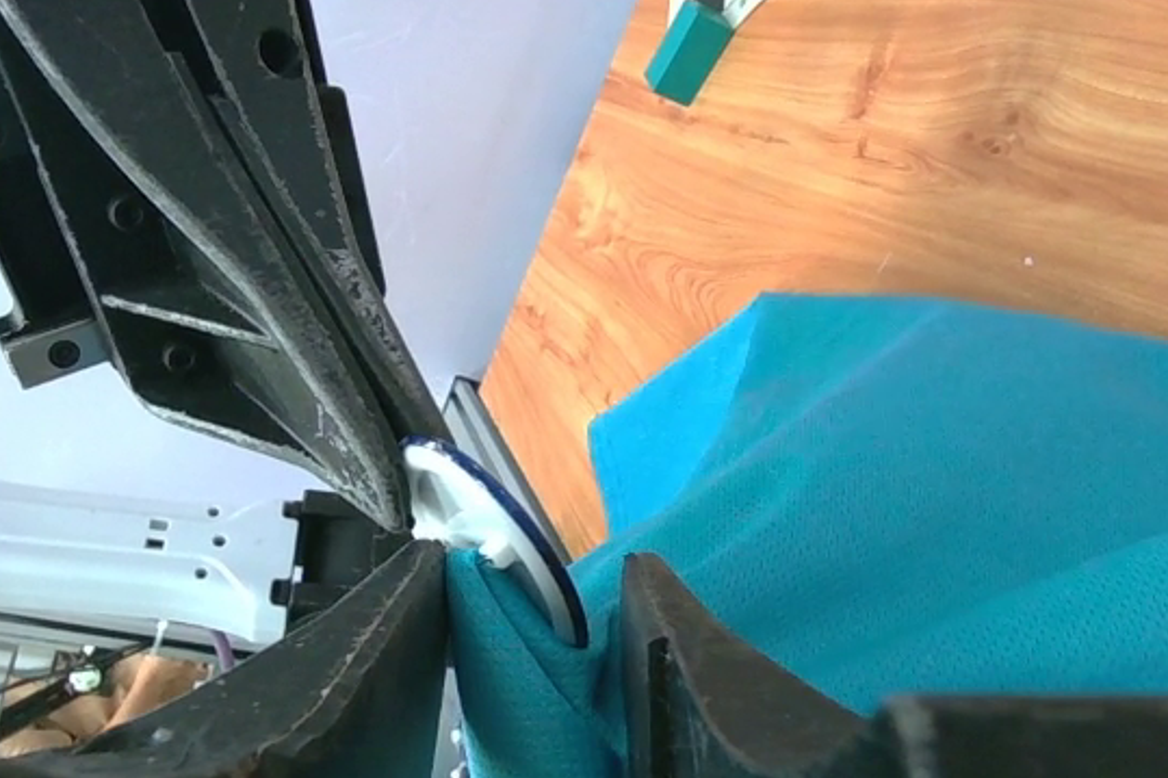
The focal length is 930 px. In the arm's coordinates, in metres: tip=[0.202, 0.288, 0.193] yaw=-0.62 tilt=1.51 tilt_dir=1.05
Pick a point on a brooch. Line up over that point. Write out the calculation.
Brooch: at (484, 525)
Where the gripper would land: (532, 560)
Error right in the picture ≈ 0.008 m (measured in the arm's xy plane; from this camera angle, the point appears left of the landing spot)
Error up in the picture ≈ -0.001 m
Picture right, in the arm's axes = (cos(yaw), sin(yaw)) = (cos(-0.62), sin(-0.62)) = (0.814, -0.581)
Picture up, in the arm's axes = (-sin(yaw), cos(yaw)) = (0.581, 0.814)
Move = error right × picture right + error up × picture up = 0.008 × (0.814, -0.581) + (-0.001) × (0.581, 0.814) = (0.006, -0.005) m
Target = tip + move = (0.202, 0.288) + (0.006, -0.005) = (0.208, 0.283) m
Distance to move = √(0.006² + (-0.005)²) = 0.008 m
Lined up to begin with (within 0.02 m)? 0.008 < 0.02, so yes
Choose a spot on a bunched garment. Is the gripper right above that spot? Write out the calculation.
Bunched garment: at (1071, 521)
Where the gripper would land: (532, 560)
Error right in the picture ≈ 0.002 m
Error up in the picture ≈ 0.048 m
Picture right, in the arm's axes = (cos(yaw), sin(yaw)) = (cos(-0.62), sin(-0.62)) = (0.814, -0.581)
Picture up, in the arm's axes = (-sin(yaw), cos(yaw)) = (0.581, 0.814)
Move = error right × picture right + error up × picture up = 0.002 × (0.814, -0.581) + 0.048 × (0.581, 0.814) = (0.030, 0.038) m
Target = tip + move = (0.202, 0.288) + (0.030, 0.038) = (0.232, 0.326) m
Distance to move = √(0.030² + 0.038²) = 0.048 m
Lined up (within 0.02 m)? 0.048 ≥ 0.02, so no
